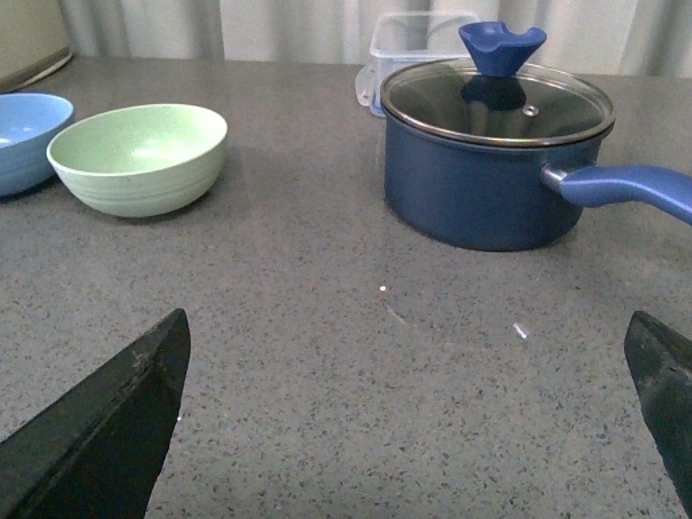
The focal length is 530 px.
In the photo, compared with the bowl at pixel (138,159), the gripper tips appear lower.
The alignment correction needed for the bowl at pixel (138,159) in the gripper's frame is 7.8 inches to the left and 5.0 inches down.
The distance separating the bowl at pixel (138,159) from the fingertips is 16.4 inches.
